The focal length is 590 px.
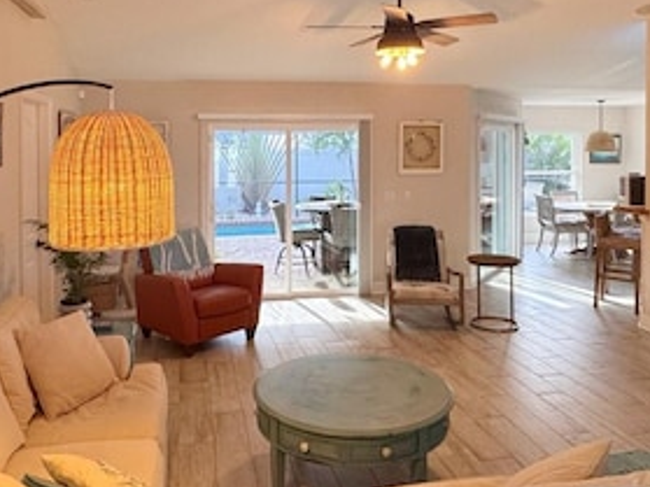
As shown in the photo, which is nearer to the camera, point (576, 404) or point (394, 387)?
point (394, 387)

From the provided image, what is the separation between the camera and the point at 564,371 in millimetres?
4679

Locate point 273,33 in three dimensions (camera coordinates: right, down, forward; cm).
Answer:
(-47, -189, 501)

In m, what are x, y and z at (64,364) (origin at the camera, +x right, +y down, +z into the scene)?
(-1.22, 0.53, 2.80)

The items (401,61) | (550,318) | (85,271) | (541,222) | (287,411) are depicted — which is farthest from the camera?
(541,222)

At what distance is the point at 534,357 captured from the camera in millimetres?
4995

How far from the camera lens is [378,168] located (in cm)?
680

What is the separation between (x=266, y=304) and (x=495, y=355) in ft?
8.16

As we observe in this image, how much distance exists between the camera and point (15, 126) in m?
3.82

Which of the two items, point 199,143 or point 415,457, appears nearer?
point 415,457

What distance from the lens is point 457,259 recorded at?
7.14 m

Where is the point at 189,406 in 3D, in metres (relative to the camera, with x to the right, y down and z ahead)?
(-0.88, 1.00, 3.96)

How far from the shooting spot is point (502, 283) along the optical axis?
25.2 feet

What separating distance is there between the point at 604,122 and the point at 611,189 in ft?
4.14

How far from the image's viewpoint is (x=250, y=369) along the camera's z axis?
4651 mm

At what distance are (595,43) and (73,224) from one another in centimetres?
580

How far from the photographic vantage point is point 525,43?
564cm

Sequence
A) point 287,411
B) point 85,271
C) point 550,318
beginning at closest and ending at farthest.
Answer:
point 287,411
point 85,271
point 550,318

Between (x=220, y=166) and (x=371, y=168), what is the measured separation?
67.9 inches

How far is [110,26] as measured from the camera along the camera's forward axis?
4685 millimetres

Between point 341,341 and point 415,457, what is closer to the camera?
point 415,457

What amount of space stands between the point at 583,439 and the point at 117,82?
5.26 metres

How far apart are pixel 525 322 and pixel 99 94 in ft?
15.9
